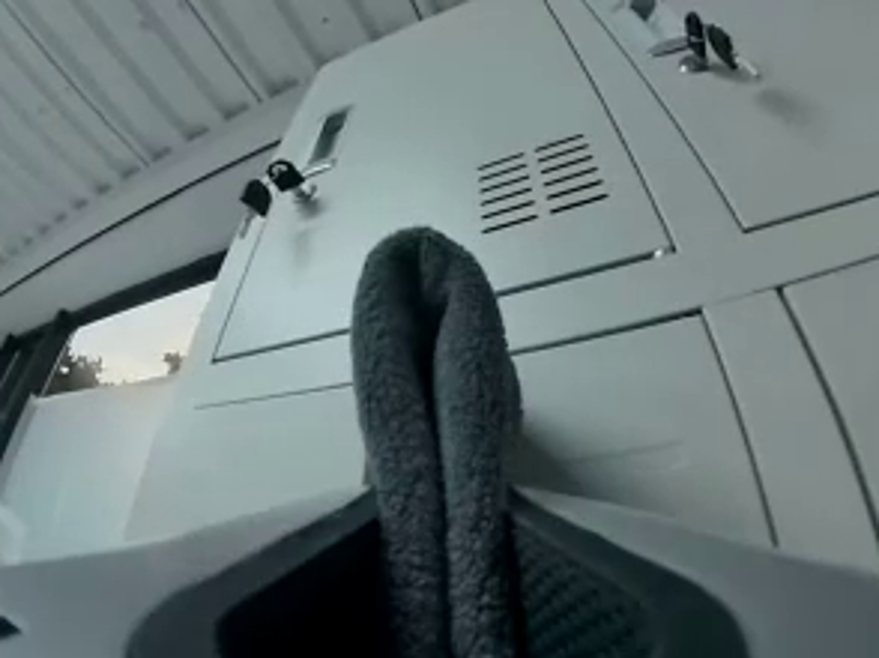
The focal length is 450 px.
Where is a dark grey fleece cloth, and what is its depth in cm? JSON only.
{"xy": [440, 402], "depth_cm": 10.1}
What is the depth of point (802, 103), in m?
0.199
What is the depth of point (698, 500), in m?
0.120
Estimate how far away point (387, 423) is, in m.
0.099
